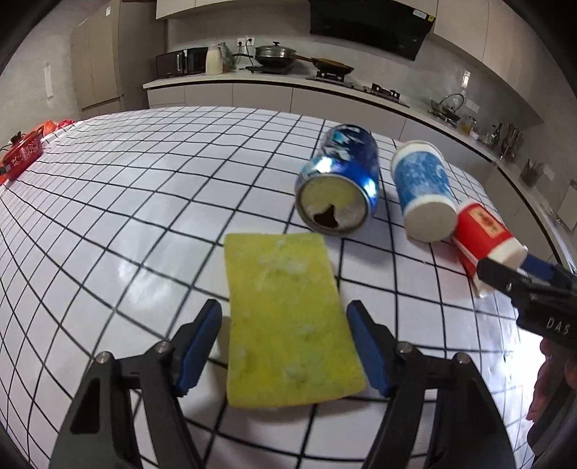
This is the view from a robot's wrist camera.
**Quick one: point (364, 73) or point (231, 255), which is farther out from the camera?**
point (364, 73)

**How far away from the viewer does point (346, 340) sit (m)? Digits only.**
0.10

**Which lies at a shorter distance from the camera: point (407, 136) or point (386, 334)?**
point (386, 334)

